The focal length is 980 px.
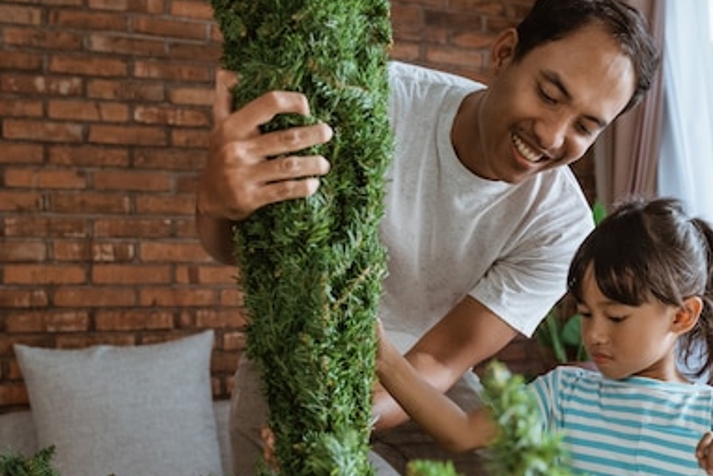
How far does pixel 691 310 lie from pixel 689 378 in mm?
243

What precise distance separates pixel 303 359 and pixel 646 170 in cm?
356

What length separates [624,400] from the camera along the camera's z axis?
5.08 ft

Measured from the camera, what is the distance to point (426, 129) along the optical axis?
1653 millimetres

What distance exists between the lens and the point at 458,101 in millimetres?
1678

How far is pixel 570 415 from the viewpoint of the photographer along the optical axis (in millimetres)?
1600

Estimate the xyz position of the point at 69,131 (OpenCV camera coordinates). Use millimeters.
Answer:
(-1049, -388, 3637)

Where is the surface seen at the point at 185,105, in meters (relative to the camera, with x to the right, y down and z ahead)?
(-0.65, -0.51, 3.79)

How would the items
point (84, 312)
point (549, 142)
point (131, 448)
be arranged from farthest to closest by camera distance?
point (84, 312) > point (131, 448) > point (549, 142)

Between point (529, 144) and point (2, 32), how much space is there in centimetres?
267

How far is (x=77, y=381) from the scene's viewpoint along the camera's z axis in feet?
10.1

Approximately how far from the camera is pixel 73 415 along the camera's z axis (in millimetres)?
3030

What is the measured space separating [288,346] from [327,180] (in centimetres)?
10

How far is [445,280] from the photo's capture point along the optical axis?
172cm

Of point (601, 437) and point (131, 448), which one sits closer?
point (601, 437)

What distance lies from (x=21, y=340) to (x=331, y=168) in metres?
3.20

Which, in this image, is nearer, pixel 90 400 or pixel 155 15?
pixel 90 400

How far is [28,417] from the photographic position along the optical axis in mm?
3258

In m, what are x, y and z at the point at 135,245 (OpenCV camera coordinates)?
(-0.82, 0.03, 3.67)

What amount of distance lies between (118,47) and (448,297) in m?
2.37

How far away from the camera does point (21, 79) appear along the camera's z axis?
359cm

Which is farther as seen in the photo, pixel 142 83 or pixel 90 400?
pixel 142 83

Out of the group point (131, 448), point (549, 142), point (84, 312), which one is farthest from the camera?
point (84, 312)
